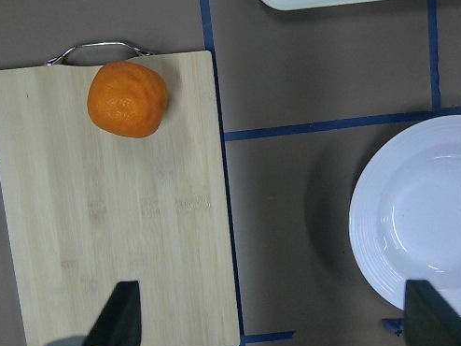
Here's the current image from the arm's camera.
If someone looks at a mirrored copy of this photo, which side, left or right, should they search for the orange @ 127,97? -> right
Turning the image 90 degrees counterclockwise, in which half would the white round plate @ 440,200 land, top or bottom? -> top
